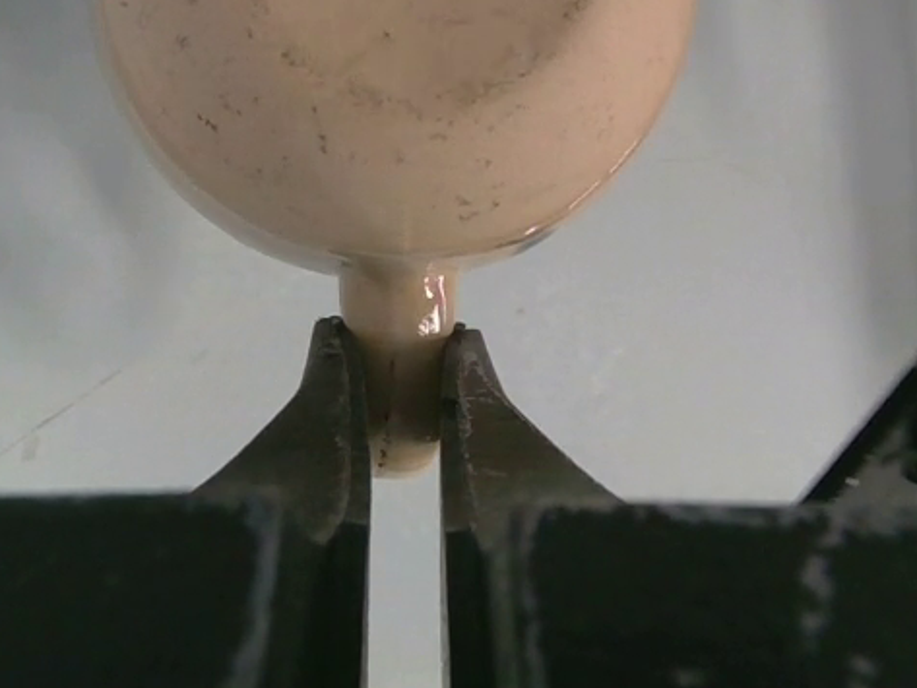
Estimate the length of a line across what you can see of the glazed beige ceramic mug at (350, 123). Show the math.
Actual span ≈ 6.7 cm
Edges: (138, 123), (652, 123)
Span in pixels = 652 − 138 = 514 px
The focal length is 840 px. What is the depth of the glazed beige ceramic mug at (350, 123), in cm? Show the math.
Distance from the camera = focal length × actual span / span in pixels = 840 × 6.7 / 514 = 10.9 cm
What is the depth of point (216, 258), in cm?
22.7
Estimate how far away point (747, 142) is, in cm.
35.8
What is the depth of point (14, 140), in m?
0.192
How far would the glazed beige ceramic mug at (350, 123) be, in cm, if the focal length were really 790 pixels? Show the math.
Distance from the camera = focal length × actual span / span in pixels = 790 × 6.7 / 514 = 10.3 cm
